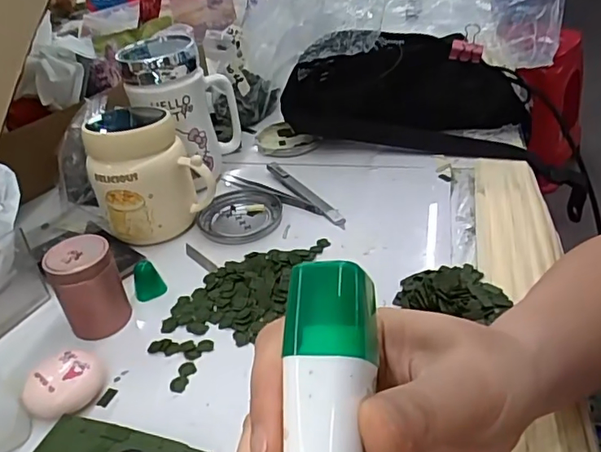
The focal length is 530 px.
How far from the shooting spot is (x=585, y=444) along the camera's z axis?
0.288m

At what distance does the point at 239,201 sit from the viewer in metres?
0.523

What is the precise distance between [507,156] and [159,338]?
39.3 cm

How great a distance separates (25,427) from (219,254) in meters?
0.195

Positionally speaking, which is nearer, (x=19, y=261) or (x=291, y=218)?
(x=19, y=261)

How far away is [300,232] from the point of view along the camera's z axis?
0.476m

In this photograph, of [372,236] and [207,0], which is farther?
[207,0]

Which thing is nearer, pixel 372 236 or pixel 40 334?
pixel 40 334

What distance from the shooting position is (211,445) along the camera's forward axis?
0.308m

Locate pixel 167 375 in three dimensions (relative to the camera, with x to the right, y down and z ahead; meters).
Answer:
(-0.089, 0.100, 0.354)

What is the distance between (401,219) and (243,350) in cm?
19.9

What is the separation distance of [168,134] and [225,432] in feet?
0.832

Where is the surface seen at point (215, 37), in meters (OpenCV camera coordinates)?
(-0.114, -0.253, 0.709)

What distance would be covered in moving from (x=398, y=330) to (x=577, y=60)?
1.871m

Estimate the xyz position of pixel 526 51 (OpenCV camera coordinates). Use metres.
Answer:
(0.318, -0.245, 0.742)

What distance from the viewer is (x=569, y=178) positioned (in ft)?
1.781

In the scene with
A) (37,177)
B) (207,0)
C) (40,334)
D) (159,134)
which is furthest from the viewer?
(207,0)

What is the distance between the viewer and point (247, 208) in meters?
0.512

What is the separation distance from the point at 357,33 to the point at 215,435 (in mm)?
418

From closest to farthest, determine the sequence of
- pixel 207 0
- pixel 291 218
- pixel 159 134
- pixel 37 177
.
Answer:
1. pixel 159 134
2. pixel 291 218
3. pixel 37 177
4. pixel 207 0

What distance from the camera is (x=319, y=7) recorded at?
21.03 inches

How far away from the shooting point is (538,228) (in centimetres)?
43.8

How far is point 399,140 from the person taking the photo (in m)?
0.580
